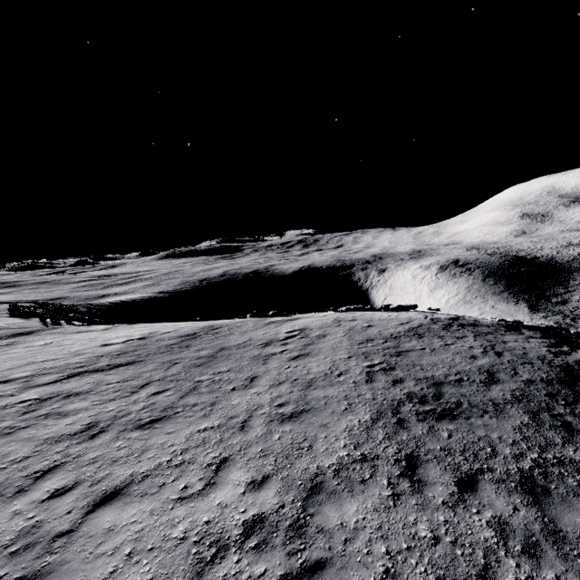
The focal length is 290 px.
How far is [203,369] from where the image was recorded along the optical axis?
38.8 ft

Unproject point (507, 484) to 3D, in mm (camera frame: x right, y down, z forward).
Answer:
(4201, 3763, 5613)

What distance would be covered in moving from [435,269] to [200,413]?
269 feet

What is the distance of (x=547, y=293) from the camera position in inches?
2282

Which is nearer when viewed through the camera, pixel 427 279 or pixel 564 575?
pixel 564 575

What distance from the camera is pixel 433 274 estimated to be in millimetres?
76938

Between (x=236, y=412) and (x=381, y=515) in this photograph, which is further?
(x=236, y=412)

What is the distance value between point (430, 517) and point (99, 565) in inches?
214

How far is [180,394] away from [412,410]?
736 cm

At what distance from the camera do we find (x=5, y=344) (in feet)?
61.1

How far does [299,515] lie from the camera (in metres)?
5.14

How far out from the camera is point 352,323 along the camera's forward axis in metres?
16.7

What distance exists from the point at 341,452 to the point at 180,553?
3.53m

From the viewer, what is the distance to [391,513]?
16.7 feet

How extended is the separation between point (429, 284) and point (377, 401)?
7374cm

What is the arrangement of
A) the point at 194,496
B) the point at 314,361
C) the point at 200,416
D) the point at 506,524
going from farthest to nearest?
the point at 314,361 → the point at 200,416 → the point at 194,496 → the point at 506,524

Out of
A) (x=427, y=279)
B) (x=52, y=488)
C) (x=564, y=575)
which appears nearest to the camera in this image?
(x=564, y=575)

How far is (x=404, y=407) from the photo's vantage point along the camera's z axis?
822 cm

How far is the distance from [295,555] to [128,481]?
3957 mm

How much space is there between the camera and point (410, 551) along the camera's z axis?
14.6ft

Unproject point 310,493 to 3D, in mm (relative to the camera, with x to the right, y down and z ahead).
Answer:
(391, 3905, 5566)

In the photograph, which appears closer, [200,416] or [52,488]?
[52,488]

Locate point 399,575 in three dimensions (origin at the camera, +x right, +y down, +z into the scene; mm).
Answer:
(1564, 4081, 4152)
